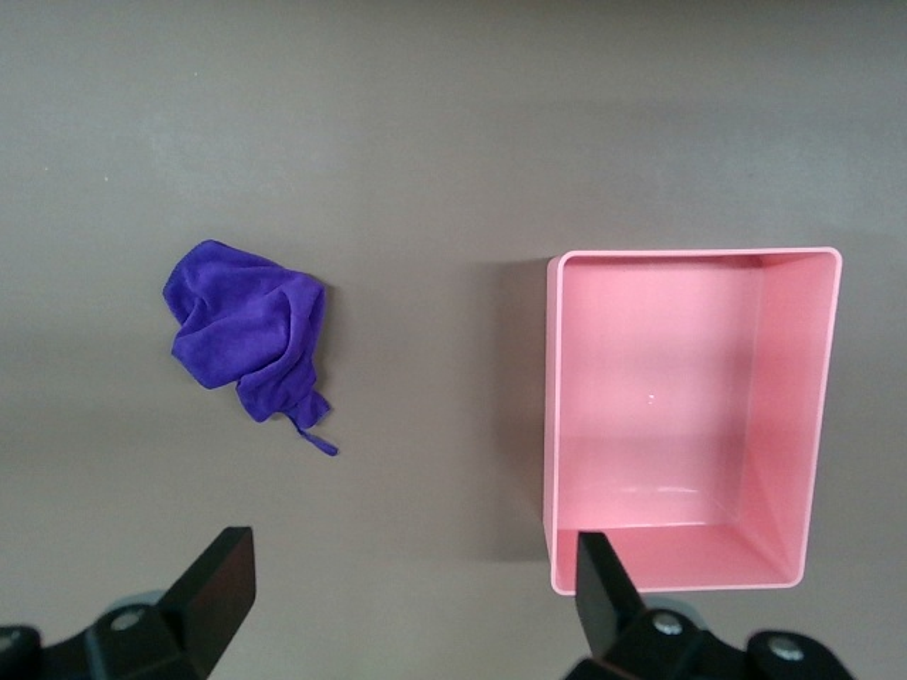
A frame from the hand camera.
How long is a straight line from the fingertips to the empty pink bin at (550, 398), in cm? Digits only.
37.6
